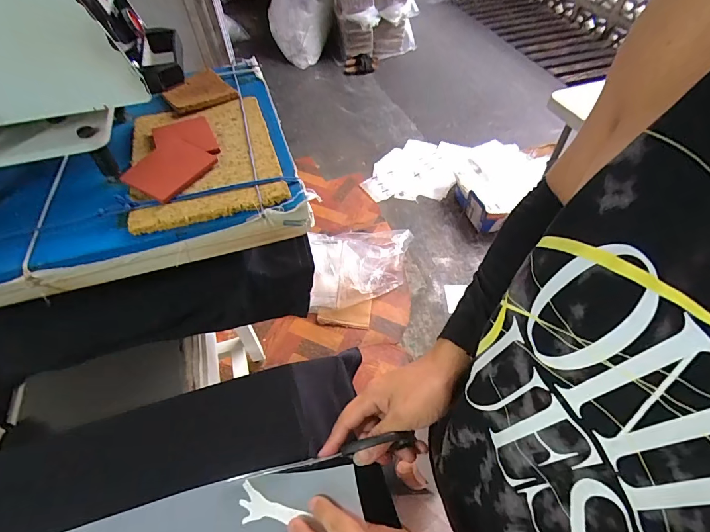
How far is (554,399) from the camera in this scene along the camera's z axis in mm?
224

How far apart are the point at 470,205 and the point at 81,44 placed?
1.82 metres

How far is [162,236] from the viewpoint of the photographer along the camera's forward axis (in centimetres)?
42.1

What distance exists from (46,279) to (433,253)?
62.86 inches

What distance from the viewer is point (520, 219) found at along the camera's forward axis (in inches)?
15.45

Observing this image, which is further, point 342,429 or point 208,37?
point 208,37

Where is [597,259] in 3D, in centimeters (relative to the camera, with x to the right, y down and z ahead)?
(12.9, -0.3, 19.6)

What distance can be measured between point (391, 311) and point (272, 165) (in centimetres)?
118.3

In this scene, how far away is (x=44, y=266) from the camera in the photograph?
0.40m

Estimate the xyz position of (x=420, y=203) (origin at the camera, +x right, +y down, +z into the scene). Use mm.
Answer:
(369, -354, 2084)

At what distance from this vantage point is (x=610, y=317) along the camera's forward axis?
18.6cm

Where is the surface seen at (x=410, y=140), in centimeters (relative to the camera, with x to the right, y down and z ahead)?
(38.2, -85.8, 251.7)

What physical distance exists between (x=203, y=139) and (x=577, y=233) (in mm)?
469

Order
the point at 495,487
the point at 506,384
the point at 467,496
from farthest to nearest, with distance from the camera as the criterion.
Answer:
the point at 467,496
the point at 495,487
the point at 506,384

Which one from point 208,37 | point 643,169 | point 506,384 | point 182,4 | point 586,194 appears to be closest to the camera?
point 643,169

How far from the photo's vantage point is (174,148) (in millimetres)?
487

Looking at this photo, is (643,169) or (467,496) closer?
(643,169)

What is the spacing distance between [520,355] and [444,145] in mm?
2378

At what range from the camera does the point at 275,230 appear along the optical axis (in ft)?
1.51

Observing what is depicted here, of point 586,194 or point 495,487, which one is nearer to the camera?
point 586,194

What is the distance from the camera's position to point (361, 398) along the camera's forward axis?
367 mm

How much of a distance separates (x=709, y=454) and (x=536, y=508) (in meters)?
0.14

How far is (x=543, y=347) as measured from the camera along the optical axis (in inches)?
8.92
